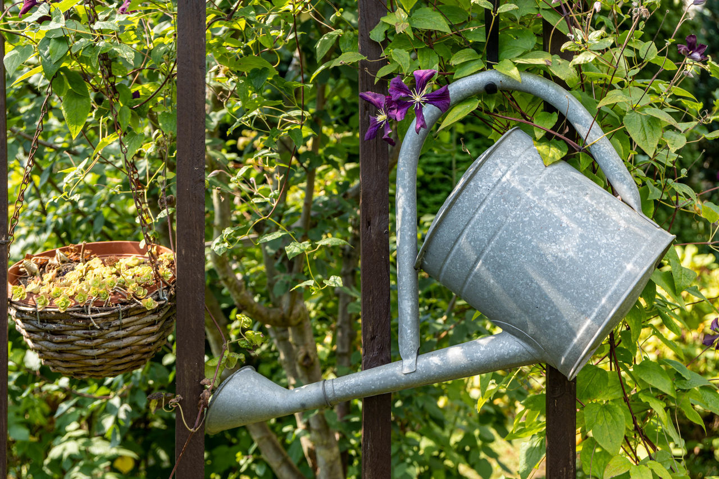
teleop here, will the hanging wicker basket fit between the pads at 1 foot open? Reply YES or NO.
YES.
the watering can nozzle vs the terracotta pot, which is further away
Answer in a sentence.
That would be the terracotta pot.
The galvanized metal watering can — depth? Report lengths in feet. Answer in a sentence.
It's 3.8 feet away.
